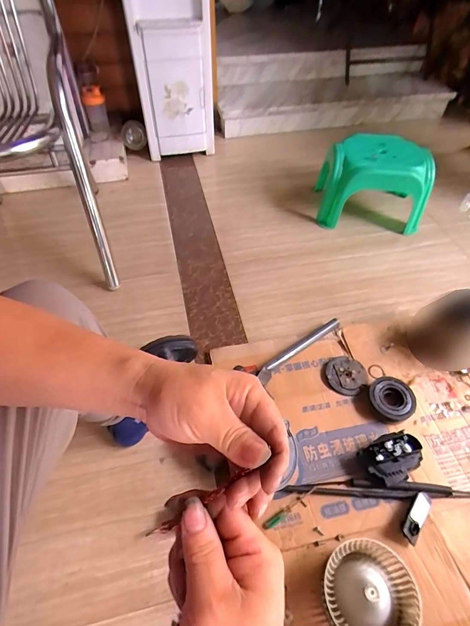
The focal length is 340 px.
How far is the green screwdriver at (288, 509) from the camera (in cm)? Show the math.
Edges: (264, 529), (313, 486)
Physical size parallel to the image plane ~ 12.7 cm
Size in the image = sqrt((313 - 264)**2 + (529 - 486)**2) = 65 px
Depth = focal length * physical size / size in the image = 340 * 12.7 / 65 = 66.4 cm
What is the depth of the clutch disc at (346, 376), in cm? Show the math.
Edges: (324, 375), (368, 375)
Physical size parallel to the image plane ~ 11.0 cm
Size in the image = 368 - 324 = 44 px
Depth = focal length * physical size / size in the image = 340 * 11.0 / 44 = 85.0 cm
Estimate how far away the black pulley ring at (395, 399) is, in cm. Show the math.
Edges: (368, 399), (416, 399)
Physical size parallel to the image plane ~ 11.2 cm
Size in the image = 416 - 368 = 48 px
Depth = focal length * physical size / size in the image = 340 * 11.2 / 48 = 79.3 cm
